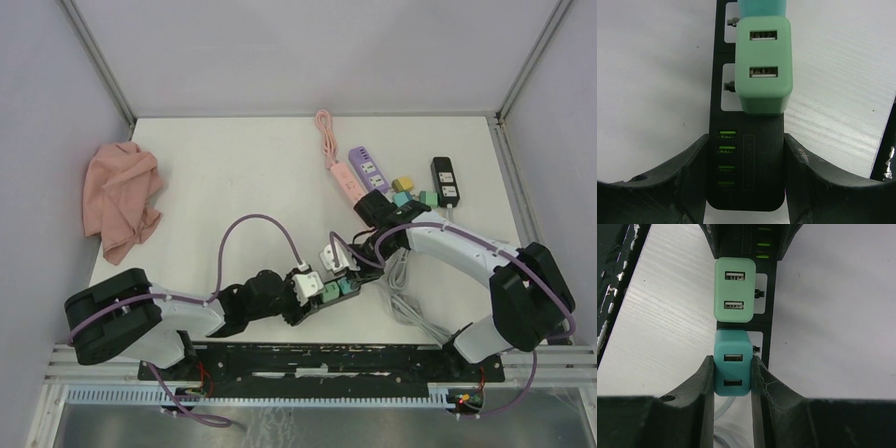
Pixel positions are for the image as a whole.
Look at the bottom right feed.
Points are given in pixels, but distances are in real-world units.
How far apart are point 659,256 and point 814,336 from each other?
0.18 m

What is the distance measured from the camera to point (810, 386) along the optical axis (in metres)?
0.23

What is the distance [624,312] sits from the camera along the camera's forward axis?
0.20m

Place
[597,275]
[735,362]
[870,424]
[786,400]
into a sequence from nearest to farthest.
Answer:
1. [870,424]
2. [786,400]
3. [735,362]
4. [597,275]

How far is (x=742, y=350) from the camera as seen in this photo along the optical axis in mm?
130

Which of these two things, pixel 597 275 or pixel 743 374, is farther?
pixel 597 275

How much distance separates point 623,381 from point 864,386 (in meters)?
0.27

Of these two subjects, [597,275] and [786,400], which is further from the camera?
[597,275]

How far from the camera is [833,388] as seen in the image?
0.755ft

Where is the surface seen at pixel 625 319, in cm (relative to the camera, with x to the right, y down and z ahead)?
(-12.6, -1.7, 20.3)

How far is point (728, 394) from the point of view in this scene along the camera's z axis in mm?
132

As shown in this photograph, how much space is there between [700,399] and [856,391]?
8.52 inches

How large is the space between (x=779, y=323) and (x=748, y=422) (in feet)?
0.39

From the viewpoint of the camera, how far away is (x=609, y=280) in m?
0.19

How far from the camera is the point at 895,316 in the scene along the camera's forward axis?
22.0cm

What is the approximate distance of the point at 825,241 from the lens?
0.662 ft

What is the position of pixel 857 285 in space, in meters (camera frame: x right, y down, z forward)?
(0.114, -0.052, 0.211)
